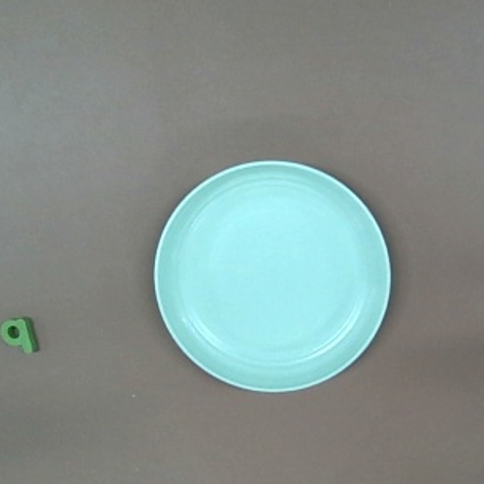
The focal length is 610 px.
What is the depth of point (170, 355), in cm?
55.6
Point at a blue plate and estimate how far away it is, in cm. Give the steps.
Position in the image: (274, 272)
Opposite edges: (155, 276), (389, 276)
Span in pixels = 389 − 155 = 234 px
Real span ≈ 19.8 cm
Depth = focal length × real span / span in pixels = 610 × 19.8 / 234 = 51.6 cm
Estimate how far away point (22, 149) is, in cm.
50.8
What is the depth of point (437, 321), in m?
0.55
